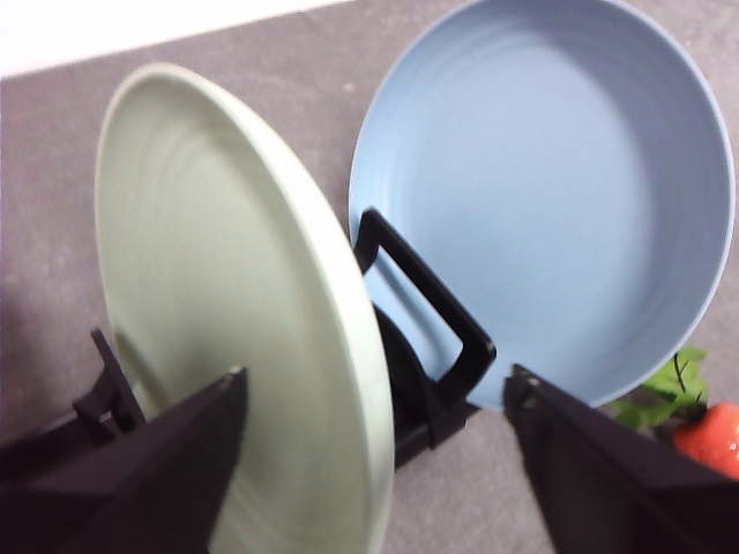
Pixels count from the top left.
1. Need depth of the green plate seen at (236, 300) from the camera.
21.8 centimetres
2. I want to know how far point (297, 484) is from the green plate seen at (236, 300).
7.7 centimetres
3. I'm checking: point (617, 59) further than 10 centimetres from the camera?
yes
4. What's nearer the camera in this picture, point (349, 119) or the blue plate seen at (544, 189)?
the blue plate seen at (544, 189)
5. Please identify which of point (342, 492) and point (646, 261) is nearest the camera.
point (342, 492)
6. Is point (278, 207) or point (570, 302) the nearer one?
point (278, 207)
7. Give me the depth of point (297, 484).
20.2 centimetres
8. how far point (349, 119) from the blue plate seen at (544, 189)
24.4 centimetres
